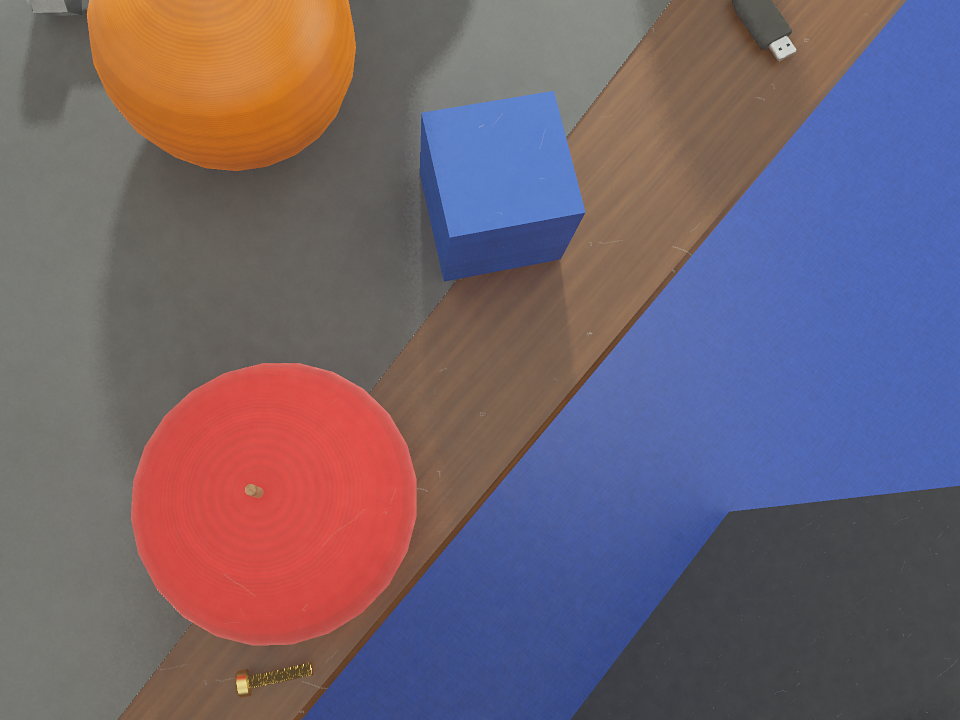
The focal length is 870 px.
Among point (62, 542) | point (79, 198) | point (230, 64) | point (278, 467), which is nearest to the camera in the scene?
point (278, 467)

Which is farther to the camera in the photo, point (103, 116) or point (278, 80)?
point (103, 116)

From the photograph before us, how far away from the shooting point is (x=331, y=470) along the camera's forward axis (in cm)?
20.9

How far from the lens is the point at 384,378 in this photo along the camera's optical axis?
28.3 centimetres

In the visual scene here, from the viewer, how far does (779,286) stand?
124.6 cm

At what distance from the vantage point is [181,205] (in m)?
0.289

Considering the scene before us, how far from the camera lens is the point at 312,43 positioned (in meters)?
0.242

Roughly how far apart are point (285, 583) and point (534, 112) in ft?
0.494

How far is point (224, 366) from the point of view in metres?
0.279

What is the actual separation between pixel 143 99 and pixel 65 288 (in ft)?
0.245

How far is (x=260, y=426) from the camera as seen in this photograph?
209mm

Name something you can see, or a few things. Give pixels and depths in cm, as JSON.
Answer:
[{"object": "bolt", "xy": [269, 678], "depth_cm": 25.6}]

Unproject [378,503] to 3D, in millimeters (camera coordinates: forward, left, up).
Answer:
(216, 25, -35)

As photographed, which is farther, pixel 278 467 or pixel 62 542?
pixel 62 542

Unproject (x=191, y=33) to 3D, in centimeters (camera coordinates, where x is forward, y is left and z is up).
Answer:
(22.9, 7.6, 8.6)

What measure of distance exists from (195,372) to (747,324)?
3.485 ft

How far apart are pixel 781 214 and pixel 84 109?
1.139 m

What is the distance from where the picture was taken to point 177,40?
22.9 centimetres
